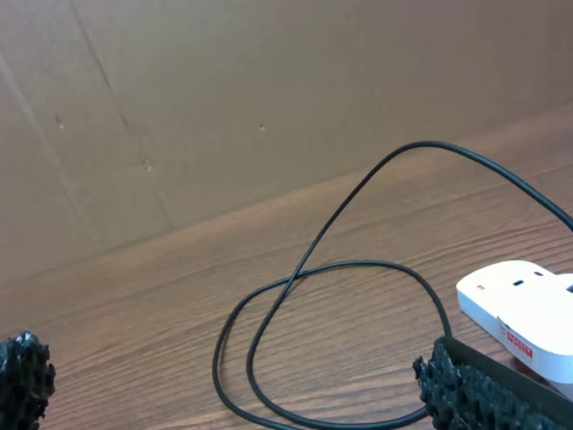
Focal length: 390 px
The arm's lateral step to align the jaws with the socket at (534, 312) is 7 inches right.
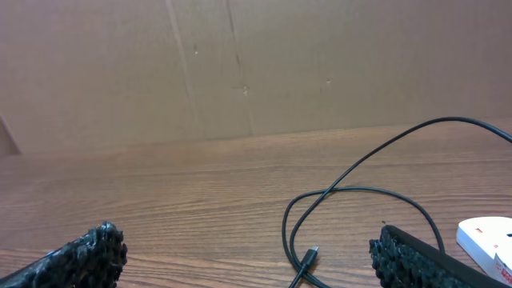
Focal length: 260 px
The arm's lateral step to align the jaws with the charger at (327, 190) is 4 inches right.
